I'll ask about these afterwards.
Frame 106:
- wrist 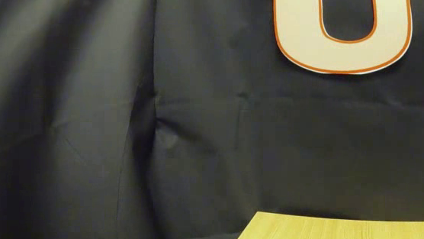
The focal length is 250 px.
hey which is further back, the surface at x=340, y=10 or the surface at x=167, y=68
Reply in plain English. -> It's the surface at x=167, y=68.
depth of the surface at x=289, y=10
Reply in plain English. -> It's roughly 48.4 centimetres from the lens.
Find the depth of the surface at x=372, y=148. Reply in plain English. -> The surface at x=372, y=148 sits about 42.0 centimetres away.
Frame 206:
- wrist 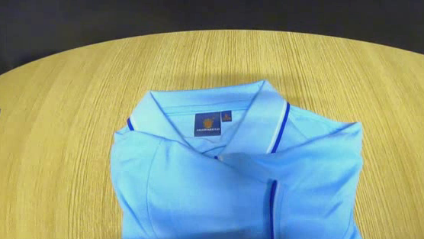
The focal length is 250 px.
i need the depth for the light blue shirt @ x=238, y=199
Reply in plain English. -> Depth: 20.4 centimetres.
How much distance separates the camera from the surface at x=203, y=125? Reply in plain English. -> That's 26.7 centimetres.
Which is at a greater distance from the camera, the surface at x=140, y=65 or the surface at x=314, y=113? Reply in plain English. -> The surface at x=140, y=65 is more distant.
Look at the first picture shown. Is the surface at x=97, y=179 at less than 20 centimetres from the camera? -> no
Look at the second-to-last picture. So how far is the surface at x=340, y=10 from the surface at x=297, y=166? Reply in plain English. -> About 41.0 centimetres, straight-line.
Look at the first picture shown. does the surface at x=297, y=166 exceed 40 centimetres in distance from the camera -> yes
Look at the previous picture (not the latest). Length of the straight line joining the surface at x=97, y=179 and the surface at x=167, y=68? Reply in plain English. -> Just about 31.5 centimetres.
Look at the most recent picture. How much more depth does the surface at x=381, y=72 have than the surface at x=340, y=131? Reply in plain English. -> Depth difference is 8.4 centimetres.
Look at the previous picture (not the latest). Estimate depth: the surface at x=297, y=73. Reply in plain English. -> 49.7 centimetres from the camera.
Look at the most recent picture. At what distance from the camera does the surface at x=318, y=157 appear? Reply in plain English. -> Around 21.8 centimetres.
